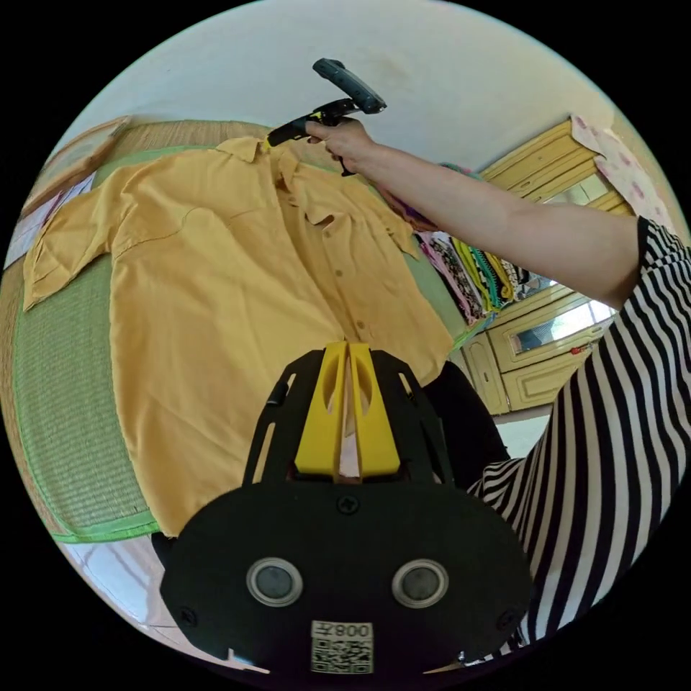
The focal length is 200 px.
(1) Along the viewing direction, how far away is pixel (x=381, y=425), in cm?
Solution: It's 7.5 centimetres away.
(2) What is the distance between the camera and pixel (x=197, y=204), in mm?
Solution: 246 millimetres, roughly.
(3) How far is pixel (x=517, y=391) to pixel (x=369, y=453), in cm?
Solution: The distance is about 189.5 centimetres.
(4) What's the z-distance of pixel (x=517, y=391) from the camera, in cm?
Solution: Looks like 131.5 centimetres.
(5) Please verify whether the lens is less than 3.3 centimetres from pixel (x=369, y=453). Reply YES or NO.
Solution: NO.
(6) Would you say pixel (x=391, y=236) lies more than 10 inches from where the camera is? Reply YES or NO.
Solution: YES.
